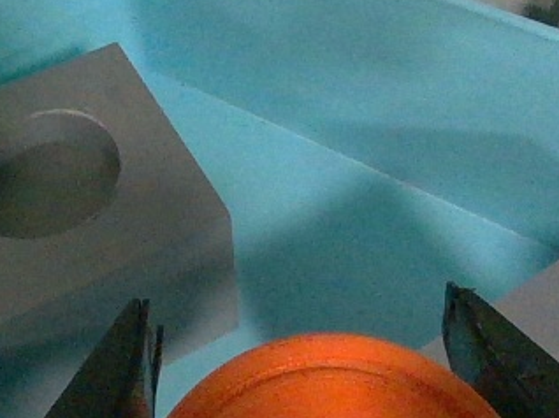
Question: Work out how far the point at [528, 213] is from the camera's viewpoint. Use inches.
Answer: Maybe 11.8 in.

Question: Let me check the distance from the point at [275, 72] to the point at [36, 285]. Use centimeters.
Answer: My estimate is 15.8 cm.

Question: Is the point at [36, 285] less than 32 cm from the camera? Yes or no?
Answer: yes

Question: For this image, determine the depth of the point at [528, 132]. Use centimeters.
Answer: It's roughly 26.8 cm from the lens.

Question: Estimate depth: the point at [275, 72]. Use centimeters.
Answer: Estimated at 31.4 cm.

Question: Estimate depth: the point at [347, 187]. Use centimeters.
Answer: The depth is 32.3 cm.

